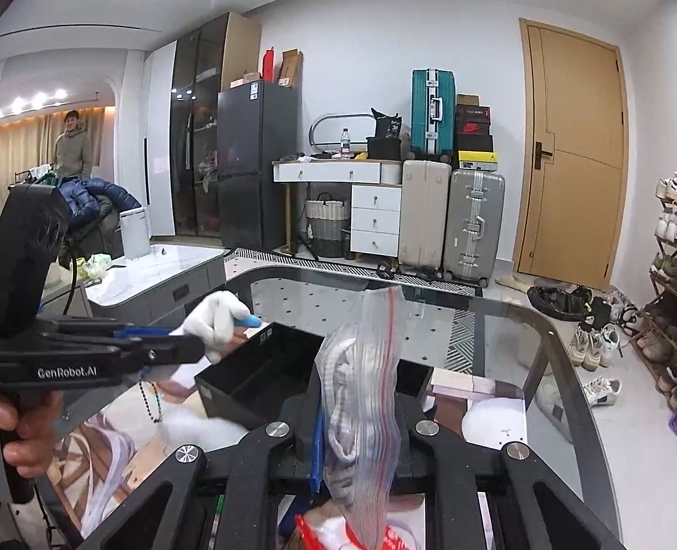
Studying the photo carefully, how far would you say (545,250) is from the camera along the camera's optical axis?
193.8 cm

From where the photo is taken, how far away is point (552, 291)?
39.91 inches

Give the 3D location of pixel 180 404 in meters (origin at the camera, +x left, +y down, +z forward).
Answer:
(0.181, 0.142, 0.281)

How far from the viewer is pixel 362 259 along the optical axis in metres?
2.207

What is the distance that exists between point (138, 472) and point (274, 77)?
2.960 metres

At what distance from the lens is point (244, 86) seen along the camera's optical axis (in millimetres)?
1989

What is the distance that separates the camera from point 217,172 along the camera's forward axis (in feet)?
7.824

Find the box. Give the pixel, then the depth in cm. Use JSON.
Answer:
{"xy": [258, 376], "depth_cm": 30.1}

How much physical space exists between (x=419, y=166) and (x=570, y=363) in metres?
1.619

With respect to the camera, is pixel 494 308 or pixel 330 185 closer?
pixel 494 308

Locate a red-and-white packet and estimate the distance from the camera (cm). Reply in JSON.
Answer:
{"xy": [350, 546], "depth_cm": 12.7}

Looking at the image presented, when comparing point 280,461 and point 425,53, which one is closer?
point 280,461

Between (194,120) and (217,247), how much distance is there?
4.365 feet

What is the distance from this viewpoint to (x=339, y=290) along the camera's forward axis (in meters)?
0.718

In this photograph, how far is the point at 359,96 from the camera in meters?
2.164

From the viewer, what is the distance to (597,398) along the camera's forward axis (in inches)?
27.32

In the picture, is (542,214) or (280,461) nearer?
(280,461)

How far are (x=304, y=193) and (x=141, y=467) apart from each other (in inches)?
96.50

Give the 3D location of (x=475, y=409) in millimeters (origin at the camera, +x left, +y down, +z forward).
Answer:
(-152, 148, 283)
